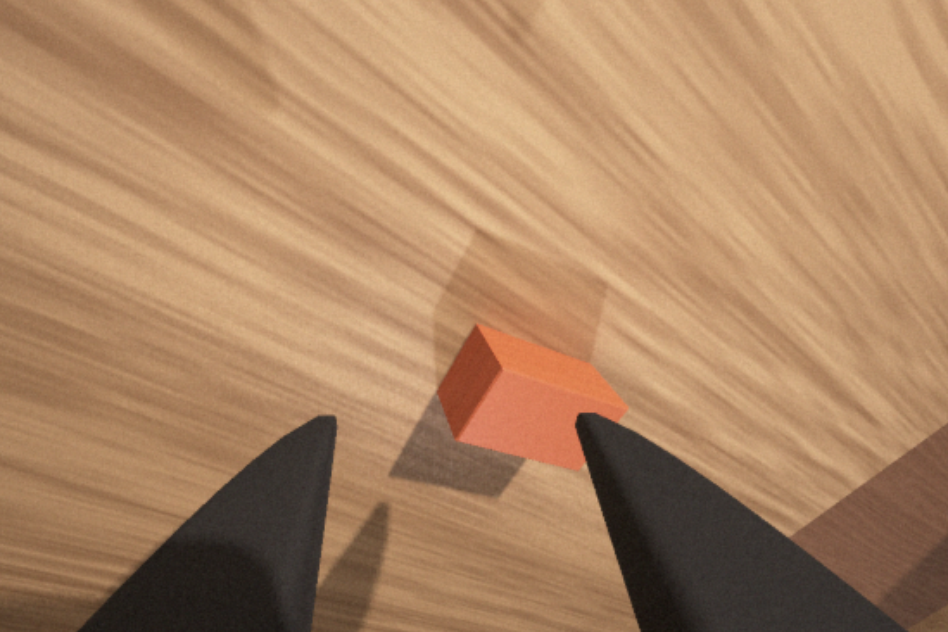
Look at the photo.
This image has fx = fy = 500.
Identify the one nearer the gripper fingertips: point (192, 9) or the block at (524, 398).

the block at (524, 398)

